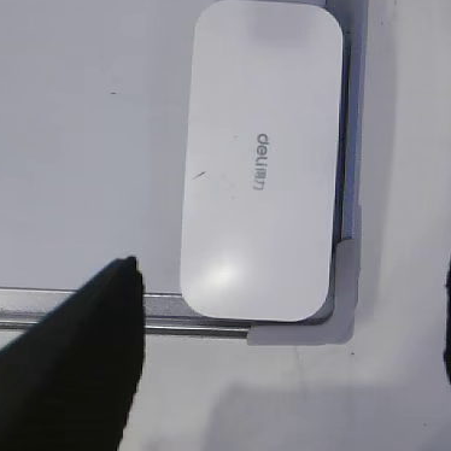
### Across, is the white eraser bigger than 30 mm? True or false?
true

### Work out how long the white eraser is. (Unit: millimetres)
131 mm

